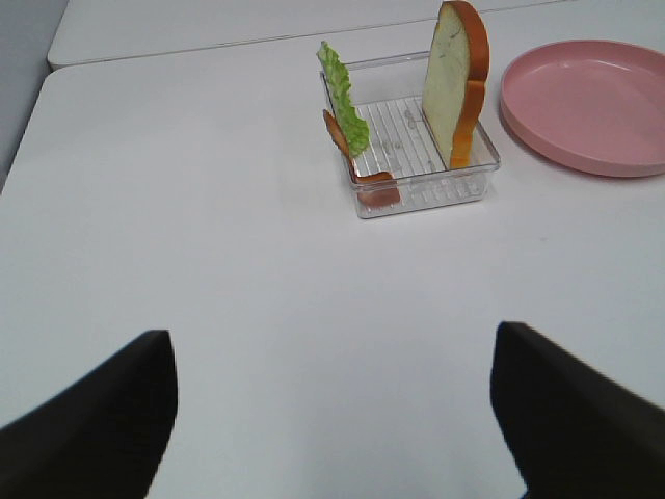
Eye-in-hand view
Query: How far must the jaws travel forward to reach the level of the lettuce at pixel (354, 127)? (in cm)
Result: Around 40.7 centimetres to go.
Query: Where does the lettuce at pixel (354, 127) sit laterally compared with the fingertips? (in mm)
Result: Around 30 millimetres right.
